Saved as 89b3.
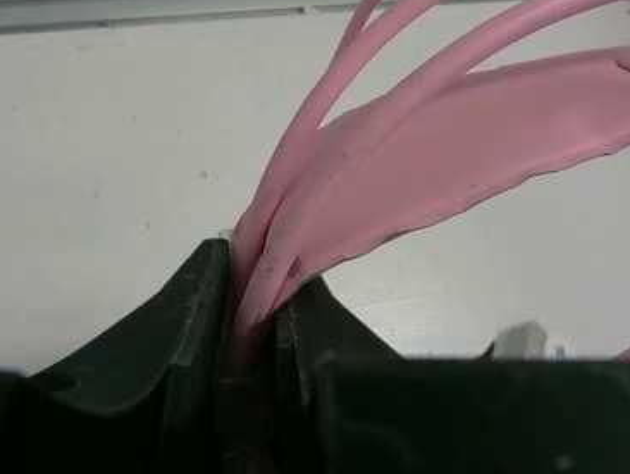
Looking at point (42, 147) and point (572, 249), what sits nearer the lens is point (42, 147).
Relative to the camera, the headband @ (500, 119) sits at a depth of 11.7 centimetres.
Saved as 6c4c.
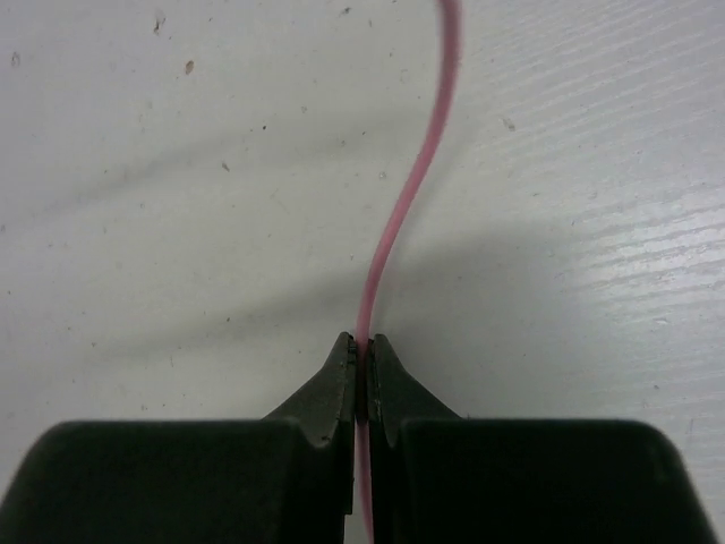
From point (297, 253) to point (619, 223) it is 10.8 centimetres.
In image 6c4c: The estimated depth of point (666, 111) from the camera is 12.9 centimetres.
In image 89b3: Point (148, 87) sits 62.0 centimetres from the camera.
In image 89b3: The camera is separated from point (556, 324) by 68.6 centimetres.
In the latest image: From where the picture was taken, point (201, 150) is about 18.5 centimetres away.
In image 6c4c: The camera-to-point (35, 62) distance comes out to 22.0 centimetres.
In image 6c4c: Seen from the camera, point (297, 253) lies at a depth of 16.8 centimetres.
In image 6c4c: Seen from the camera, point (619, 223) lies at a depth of 13.2 centimetres.
